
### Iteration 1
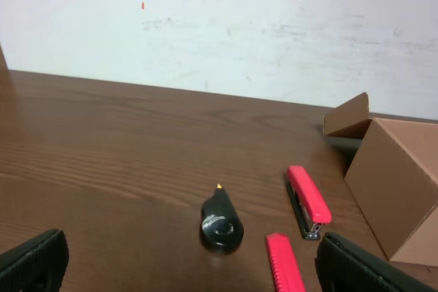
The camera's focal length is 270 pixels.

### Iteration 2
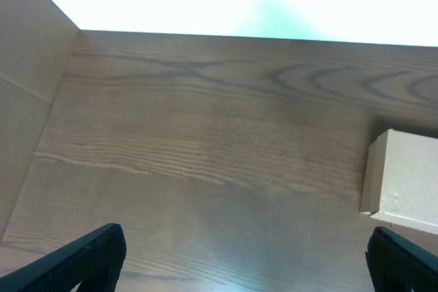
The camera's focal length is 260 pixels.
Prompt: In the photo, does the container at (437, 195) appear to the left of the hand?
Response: No.

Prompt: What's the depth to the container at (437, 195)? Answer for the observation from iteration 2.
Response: 388mm.

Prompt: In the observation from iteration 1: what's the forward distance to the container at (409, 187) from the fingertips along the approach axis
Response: 147mm.

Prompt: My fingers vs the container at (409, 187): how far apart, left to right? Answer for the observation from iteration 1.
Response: 213mm right.

